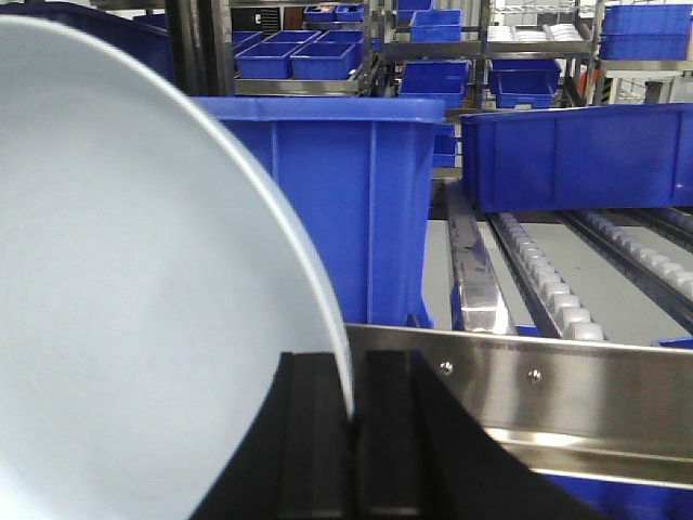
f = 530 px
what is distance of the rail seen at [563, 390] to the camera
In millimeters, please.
I'd say 350 millimeters.
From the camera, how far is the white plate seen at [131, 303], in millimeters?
Maybe 142 millimeters.
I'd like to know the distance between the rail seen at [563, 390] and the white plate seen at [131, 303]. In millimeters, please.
The distance is about 298 millimeters.
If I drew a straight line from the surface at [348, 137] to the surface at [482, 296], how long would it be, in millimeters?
~211 millimeters
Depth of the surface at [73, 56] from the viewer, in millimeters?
107 millimeters or so.
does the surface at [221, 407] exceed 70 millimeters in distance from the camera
yes
